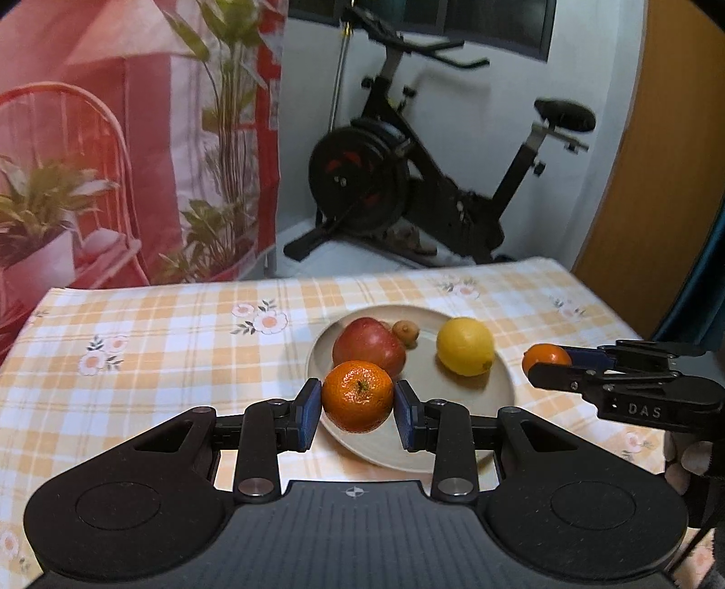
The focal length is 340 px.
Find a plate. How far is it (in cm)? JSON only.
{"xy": [484, 393], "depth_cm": 31.2}
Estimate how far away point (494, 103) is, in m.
1.11
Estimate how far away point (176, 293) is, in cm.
39.6
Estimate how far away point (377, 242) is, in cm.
149.5
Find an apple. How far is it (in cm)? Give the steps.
Location: (366, 340)
Opposite edges: (337, 338), (405, 354)
Size in the image = sqrt((405 - 337)**2 + (354 - 338)**2) = 70 px
Real size ~ 6.1 cm
Distance from the camera = focal length * real size / size in the image = 340 * 6.1 / 70 = 29.6 cm
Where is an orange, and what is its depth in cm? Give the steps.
Location: (358, 389)
Opposite edges: (357, 360), (357, 432)
Size in the image = 432 - 360 = 72 px
Real size ~ 3.2 cm
Distance from the camera = focal length * real size / size in the image = 340 * 3.2 / 72 = 15.1 cm
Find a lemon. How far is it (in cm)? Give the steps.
Location: (464, 342)
Opposite edges: (465, 317), (465, 376)
Size in the image = 376 - 317 = 59 px
Real size ~ 5.6 cm
Distance from the camera = focal length * real size / size in the image = 340 * 5.6 / 59 = 32.3 cm
